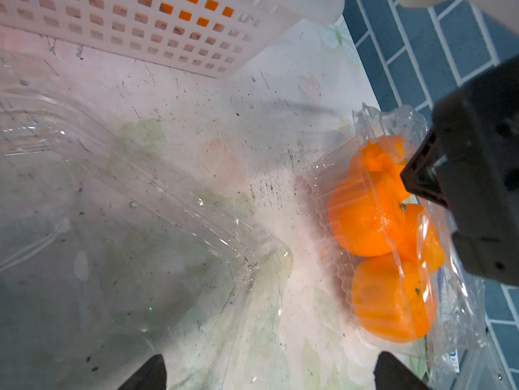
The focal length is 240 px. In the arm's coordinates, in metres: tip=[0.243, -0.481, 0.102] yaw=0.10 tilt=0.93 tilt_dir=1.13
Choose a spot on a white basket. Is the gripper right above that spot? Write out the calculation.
White basket: pixel (202, 35)
Spot straight below the gripper: (201, 331)
Offset right in the picture: about -0.029 m
Offset up in the picture: about 0.184 m
Picture right, in the arm's axes = (cos(yaw), sin(yaw)) = (cos(0.10), sin(0.10)) = (0.995, 0.100)
Picture up, in the arm's axes = (-sin(yaw), cos(yaw)) = (-0.100, 0.995)
Move = offset right * picture right + offset up * picture up = -0.029 * (0.995, 0.100) + 0.184 * (-0.100, 0.995) = (-0.047, 0.180) m
Target = tip + move = (0.243, -0.481) + (-0.047, 0.180) = (0.196, -0.301) m
Length of the move = sqrt((-0.047)^2 + 0.180^2) = 0.186 m
Lined up (within 0.02 m)? 0.186 >= 0.02, so no
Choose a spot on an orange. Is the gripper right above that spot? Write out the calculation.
Orange: pixel (394, 300)
Spot straight below the gripper: (201, 331)
Offset right in the picture: about 0.132 m
Offset up in the picture: about 0.018 m
Picture right, in the arm's axes = (cos(yaw), sin(yaw)) = (cos(0.10), sin(0.10)) = (0.995, 0.100)
Picture up, in the arm's axes = (-sin(yaw), cos(yaw)) = (-0.100, 0.995)
Move = offset right * picture right + offset up * picture up = 0.132 * (0.995, 0.100) + 0.018 * (-0.100, 0.995) = (0.130, 0.031) m
Target = tip + move = (0.243, -0.481) + (0.130, 0.031) = (0.373, -0.450) m
Length of the move = sqrt(0.130^2 + 0.031^2) = 0.134 m
Lined up (within 0.02 m)? 0.134 >= 0.02, so no
